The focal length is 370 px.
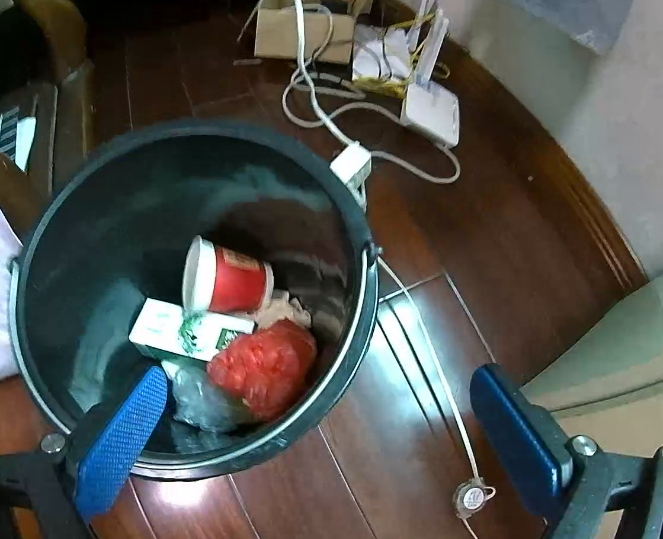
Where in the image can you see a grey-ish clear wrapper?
(201, 403)

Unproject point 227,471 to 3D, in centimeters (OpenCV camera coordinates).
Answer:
(-5.0, 9.9, 15.4)

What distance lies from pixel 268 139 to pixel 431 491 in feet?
1.370

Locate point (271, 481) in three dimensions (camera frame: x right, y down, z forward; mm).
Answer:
(-65, 241, 360)

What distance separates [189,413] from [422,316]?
0.308 metres

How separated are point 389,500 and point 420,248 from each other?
34.0 cm

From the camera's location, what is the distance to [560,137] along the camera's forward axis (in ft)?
1.784

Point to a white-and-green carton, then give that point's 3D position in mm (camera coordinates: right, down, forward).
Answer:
(188, 330), at (-144, 62, 346)

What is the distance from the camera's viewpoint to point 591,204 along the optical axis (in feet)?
1.726

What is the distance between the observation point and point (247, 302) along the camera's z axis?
364mm

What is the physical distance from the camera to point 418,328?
0.459 metres

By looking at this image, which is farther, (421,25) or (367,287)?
(421,25)

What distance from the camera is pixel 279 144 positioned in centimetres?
24.3

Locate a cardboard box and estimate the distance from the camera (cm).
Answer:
(275, 35), 60.6 cm

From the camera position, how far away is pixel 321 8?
598 mm

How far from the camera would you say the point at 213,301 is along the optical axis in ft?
1.121

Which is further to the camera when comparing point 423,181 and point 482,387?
point 423,181

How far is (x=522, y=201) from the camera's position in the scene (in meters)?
0.579

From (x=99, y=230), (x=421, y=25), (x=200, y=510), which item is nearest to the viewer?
(x=99, y=230)

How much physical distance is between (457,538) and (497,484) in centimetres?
8.7
